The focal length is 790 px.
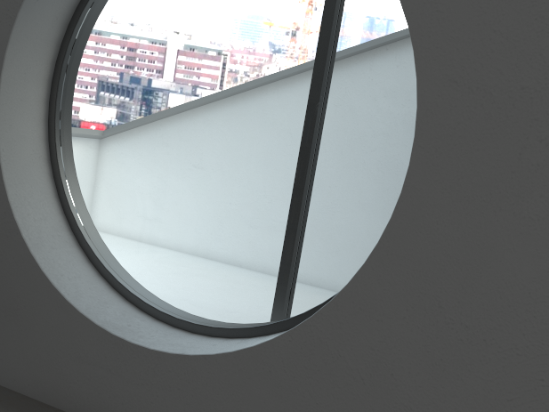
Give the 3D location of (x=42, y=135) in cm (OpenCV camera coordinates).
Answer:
(-87, -26, 289)

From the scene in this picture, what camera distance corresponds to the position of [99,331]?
2514mm

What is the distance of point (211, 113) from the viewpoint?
22754mm

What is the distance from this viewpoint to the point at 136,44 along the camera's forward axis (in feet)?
106

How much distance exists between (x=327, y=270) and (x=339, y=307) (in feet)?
123

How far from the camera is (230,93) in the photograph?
22630 mm

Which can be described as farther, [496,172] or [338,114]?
[338,114]

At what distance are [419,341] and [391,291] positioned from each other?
145 millimetres

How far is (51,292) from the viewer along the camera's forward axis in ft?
8.52

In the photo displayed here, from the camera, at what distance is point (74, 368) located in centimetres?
256

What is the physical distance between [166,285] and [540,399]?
19904 mm

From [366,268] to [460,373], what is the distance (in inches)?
14.0

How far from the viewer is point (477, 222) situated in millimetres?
2010

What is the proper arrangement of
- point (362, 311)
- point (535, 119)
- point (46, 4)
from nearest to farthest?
point (535, 119), point (362, 311), point (46, 4)

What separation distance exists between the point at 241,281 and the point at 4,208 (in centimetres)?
1958

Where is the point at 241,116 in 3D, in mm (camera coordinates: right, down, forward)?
(-957, -2586, 22739)

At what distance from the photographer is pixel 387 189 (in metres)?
39.3

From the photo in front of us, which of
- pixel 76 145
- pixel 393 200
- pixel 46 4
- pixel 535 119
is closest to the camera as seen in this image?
pixel 535 119

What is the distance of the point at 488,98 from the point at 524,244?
37 centimetres

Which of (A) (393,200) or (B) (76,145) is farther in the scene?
(A) (393,200)

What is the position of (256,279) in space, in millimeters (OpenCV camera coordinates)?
(-512, 2091, 22318)

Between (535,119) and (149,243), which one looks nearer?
(535,119)

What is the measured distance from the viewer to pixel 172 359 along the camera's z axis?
7.86 ft
